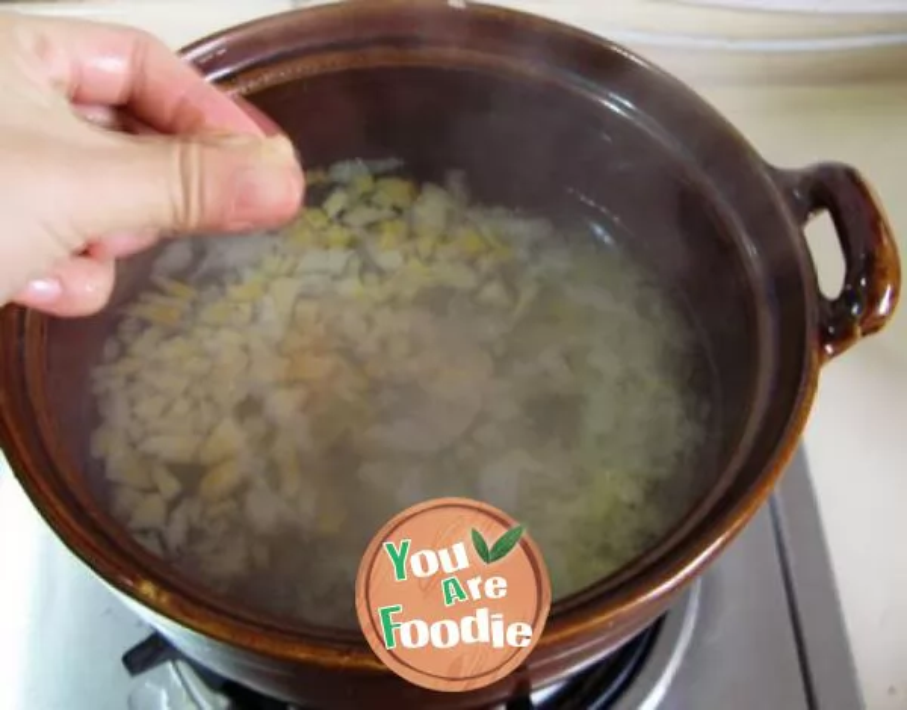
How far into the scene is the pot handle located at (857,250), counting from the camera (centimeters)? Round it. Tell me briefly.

Somewhere near 57cm.

